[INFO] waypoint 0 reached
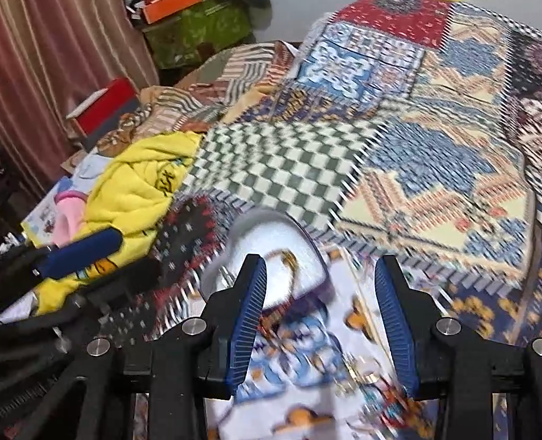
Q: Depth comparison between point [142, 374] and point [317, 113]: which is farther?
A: point [317, 113]
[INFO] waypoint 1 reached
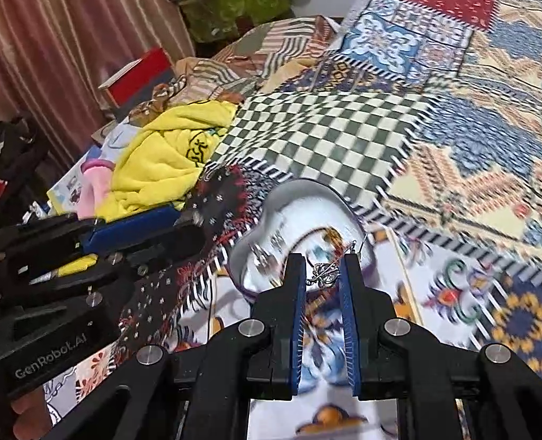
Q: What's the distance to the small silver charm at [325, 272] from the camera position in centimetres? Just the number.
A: 21.8
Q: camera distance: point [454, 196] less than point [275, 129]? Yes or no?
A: Yes.
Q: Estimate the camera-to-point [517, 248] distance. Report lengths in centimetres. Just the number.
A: 17.7
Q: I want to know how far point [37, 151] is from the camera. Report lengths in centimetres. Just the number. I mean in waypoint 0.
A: 138.0
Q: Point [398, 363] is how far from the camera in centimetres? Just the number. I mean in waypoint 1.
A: 7.1
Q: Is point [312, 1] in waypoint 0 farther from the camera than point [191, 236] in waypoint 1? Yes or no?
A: Yes.
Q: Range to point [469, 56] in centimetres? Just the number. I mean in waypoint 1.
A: 43.0
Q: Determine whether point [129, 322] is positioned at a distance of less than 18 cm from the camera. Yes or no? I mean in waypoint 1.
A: No.
